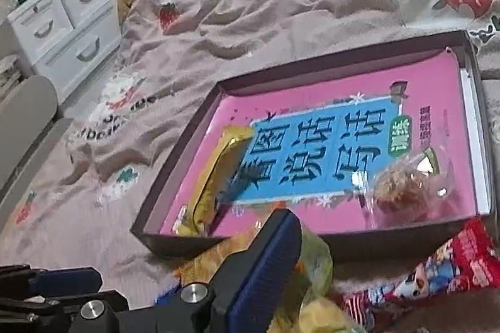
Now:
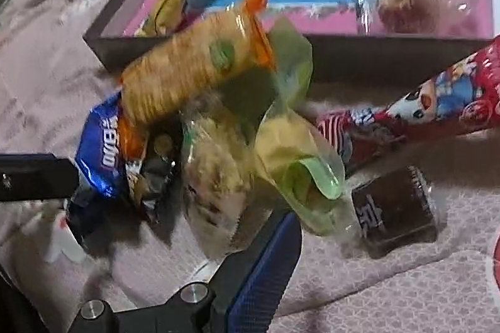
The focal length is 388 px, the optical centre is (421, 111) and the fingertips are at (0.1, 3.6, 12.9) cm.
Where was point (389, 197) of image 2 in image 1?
out of view
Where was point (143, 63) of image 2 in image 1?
[195, 265]
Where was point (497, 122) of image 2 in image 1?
[476, 289]
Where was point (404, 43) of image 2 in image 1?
[400, 232]
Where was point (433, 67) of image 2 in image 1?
[427, 245]
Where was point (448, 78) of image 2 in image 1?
[433, 262]
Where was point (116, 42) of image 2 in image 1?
[163, 238]
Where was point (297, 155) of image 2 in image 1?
[332, 330]
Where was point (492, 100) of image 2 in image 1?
[468, 275]
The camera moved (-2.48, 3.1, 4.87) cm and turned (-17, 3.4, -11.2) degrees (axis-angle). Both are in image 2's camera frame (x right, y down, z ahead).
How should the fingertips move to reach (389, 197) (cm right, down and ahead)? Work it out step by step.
Same point in image 1: out of view, so can't triangulate
Depth ≈ 14.2 cm
Right of the camera = (x − centre x) × depth ÷ focal length = (389 − 421) × 14.2 ÷ 388 = -1.2 cm
Down from the camera = (y − centre y) × depth ÷ focal length = (197 − 111) × 14.2 ÷ 388 = 3.1 cm
From the fingertips = (right, down, depth) − fingertips = (-1.2, 3.1, 14.2) − (0.1, 3.6, 12.9) = (-1.3, -0.5, 1.3) cm
Between the fingers? maybe
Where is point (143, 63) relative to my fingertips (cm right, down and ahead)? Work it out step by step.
Same point in image 1: (195, 265)
Lens distortion: too large to triangulate
Depth ≈ 15.6 cm
Right of the camera ≈ -13.9 cm
Down from the camera ≈ -2.4 cm
From the fingertips = (right, down, depth) − fingertips = (-13.9, -2.4, 15.6) − (0.1, 3.6, 12.9) = (-14.0, -6.0, 2.7) cm
Between the fingers? no
